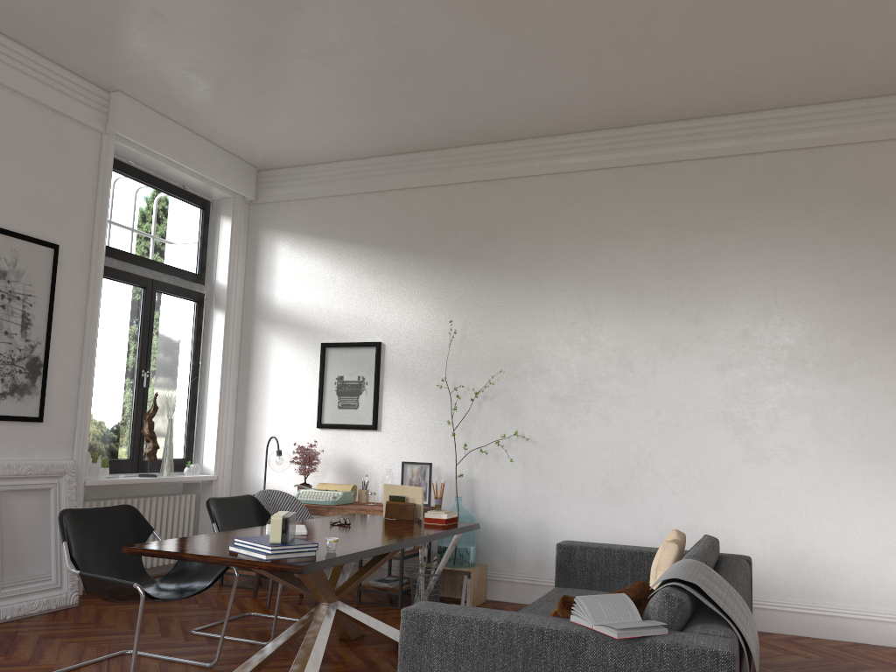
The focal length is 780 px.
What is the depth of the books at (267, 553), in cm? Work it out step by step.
Opposite edges: (229, 551), (317, 548)
Actual span ~ 41.1 cm
Span in the image = sqrt((317 - 229)**2 + (551 - 548)**2) = 88 px
Distance = focal length * actual span / span in the image = 780 * 41.1 / 88 = 364.3 cm
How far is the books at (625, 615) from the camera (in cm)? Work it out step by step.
Opposite edges: (571, 621), (662, 622)
Actual span ~ 32.7 cm
Span in the image = sqrt((662 - 571)**2 + (622 - 621)**2) = 91 px
Distance = focal length * actual span / span in the image = 780 * 32.7 / 91 = 280.3 cm
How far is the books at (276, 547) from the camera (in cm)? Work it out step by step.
Opposite edges: (234, 540), (317, 548)
Actual span ~ 39.3 cm
Span in the image = sqrt((317 - 234)**2 + (548 - 540)**2) = 83 px
Distance = focal length * actual span / span in the image = 780 * 39.3 / 83 = 369.3 cm
